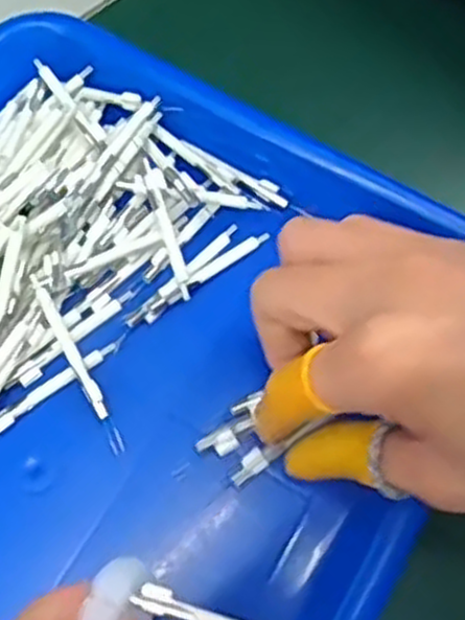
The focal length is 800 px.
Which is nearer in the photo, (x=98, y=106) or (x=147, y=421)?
(x=147, y=421)

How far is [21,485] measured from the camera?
0.288m

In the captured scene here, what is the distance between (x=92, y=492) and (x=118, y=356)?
52 mm

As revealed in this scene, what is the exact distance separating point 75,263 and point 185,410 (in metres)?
0.071

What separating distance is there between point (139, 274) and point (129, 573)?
122 millimetres

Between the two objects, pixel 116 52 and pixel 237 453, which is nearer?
pixel 237 453

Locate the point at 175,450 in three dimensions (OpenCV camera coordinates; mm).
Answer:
(-21, 52, 297)

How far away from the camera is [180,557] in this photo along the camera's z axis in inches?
11.17

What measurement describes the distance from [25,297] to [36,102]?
3.40 inches

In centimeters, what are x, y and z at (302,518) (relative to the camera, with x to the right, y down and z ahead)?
(2.5, 7.4, 28.9)

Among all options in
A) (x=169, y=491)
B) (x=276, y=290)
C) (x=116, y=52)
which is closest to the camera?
(x=276, y=290)

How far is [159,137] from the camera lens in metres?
0.342

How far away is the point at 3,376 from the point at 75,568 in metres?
0.072

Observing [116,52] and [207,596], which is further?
[116,52]

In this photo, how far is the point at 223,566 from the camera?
28.3 centimetres

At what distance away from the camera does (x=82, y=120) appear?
0.330m

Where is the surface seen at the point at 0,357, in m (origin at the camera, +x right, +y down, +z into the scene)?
(-0.085, 0.017, 0.289)

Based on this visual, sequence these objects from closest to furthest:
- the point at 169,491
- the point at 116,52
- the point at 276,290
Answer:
the point at 276,290 < the point at 169,491 < the point at 116,52

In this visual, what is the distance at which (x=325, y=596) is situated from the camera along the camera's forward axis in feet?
0.914

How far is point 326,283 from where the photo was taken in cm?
25.3

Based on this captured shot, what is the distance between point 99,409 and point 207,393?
0.136 ft

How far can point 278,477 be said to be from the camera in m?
0.293

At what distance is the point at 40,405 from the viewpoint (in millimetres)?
295
